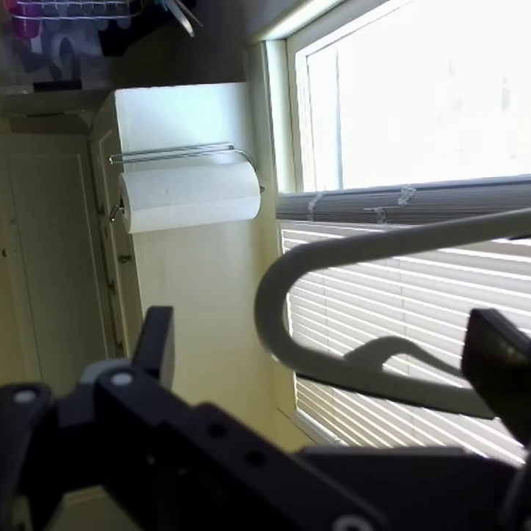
**What does the paper towel roll at [176, 198] measure lengthwise?**
0.301 m

